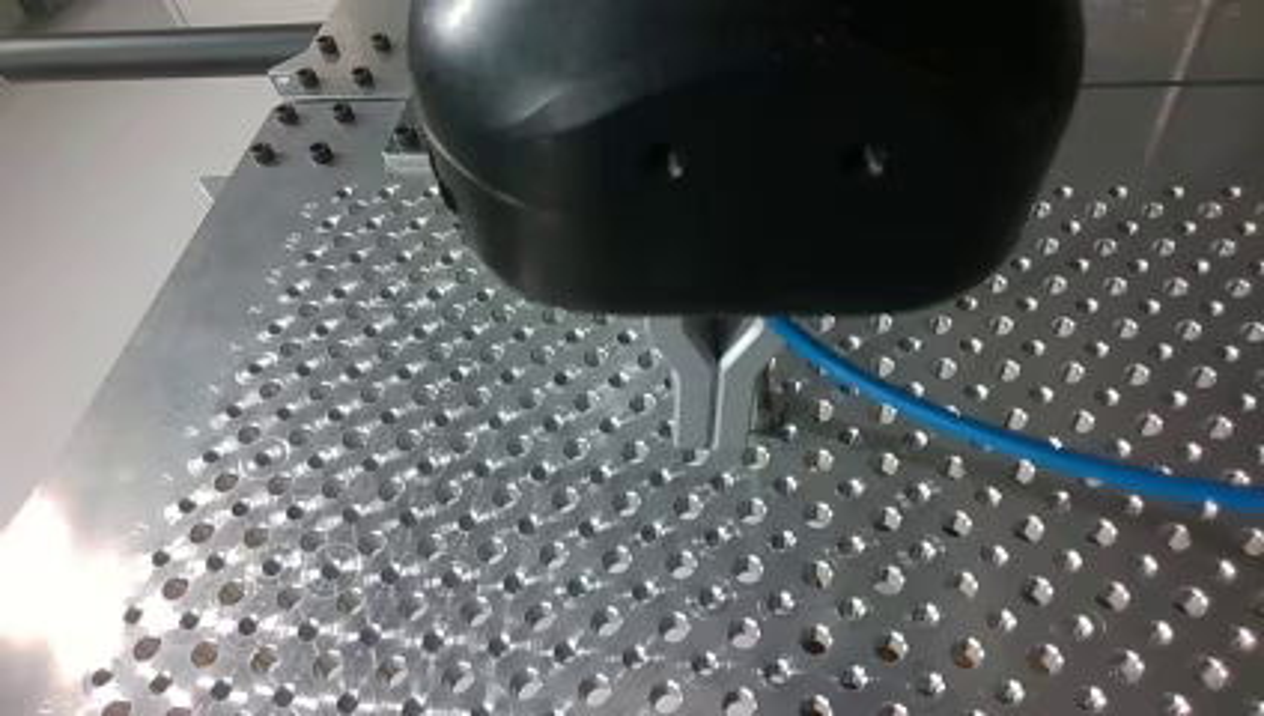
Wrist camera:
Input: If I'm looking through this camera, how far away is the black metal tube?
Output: Approx. 56.6 cm.
